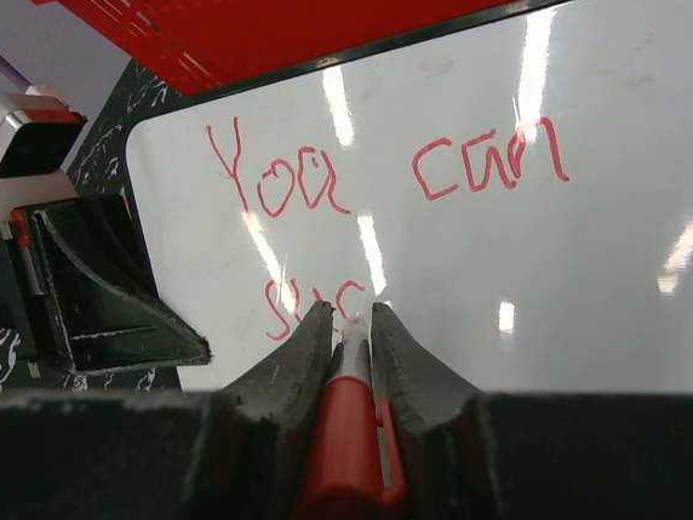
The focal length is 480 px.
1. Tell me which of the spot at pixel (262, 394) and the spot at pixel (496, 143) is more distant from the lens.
The spot at pixel (496, 143) is the more distant one.
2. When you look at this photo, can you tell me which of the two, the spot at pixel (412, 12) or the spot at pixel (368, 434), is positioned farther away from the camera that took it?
I'd go with the spot at pixel (412, 12).
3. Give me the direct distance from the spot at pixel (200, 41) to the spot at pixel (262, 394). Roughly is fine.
I'd say 0.34 m.
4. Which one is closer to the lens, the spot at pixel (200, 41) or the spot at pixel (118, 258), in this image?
The spot at pixel (118, 258) is nearer.
